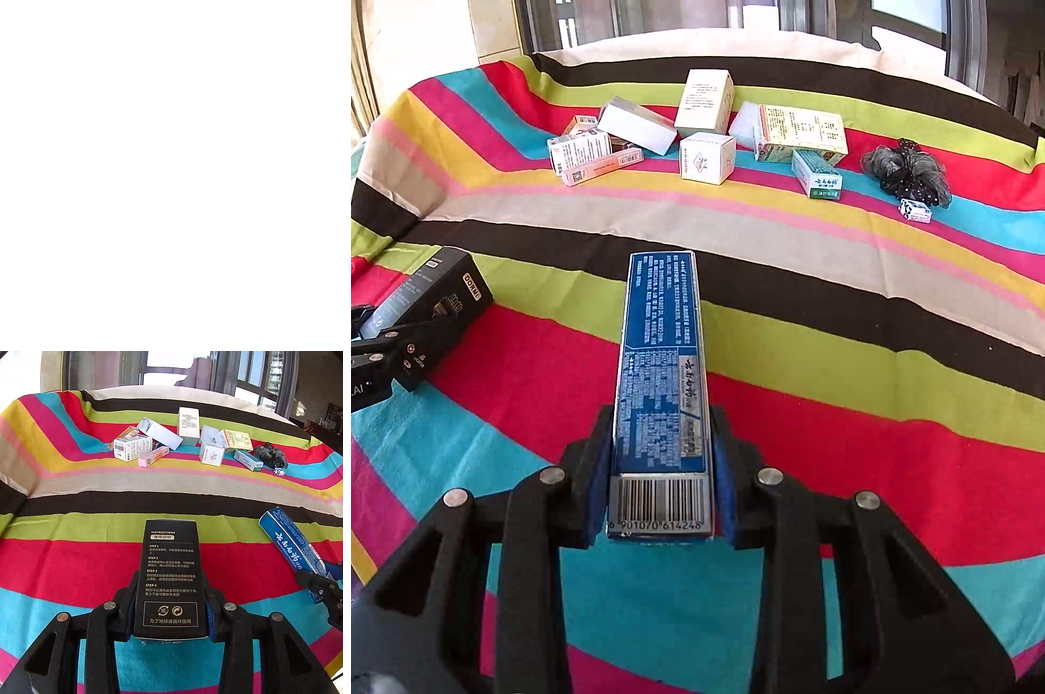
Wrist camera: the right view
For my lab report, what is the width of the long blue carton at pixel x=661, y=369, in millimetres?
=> 31 millimetres.
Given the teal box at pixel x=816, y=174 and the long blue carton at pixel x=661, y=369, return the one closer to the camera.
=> The long blue carton.
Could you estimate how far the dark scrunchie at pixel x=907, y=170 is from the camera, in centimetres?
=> 23.6 centimetres.
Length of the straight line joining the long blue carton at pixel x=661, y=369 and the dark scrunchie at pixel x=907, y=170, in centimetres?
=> 33.2 centimetres.
